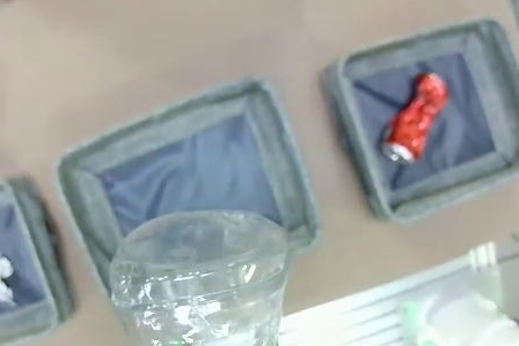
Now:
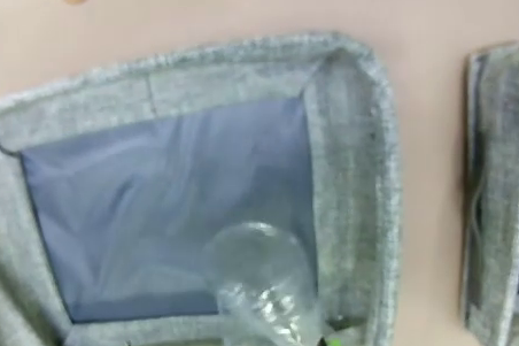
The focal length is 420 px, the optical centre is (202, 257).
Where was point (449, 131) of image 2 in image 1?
[323, 113]
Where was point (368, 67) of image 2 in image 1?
[264, 87]
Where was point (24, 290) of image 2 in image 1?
[112, 255]
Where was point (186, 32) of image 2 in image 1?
[182, 98]
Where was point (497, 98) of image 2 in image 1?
[333, 84]
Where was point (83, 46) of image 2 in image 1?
[130, 113]
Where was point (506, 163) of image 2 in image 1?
[346, 111]
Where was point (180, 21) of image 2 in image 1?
[178, 93]
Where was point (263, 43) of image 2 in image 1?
[220, 88]
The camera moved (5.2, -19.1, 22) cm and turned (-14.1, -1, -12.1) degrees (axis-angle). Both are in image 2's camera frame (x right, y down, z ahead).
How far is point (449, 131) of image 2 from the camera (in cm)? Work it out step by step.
In image 1: (323, 113)
Lens distortion: too large to triangulate
Estimated depth ≈ 24.8 cm
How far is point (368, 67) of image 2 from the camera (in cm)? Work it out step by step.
In image 1: (264, 87)
Lens distortion: too large to triangulate
Estimated depth ≈ 17.5 cm
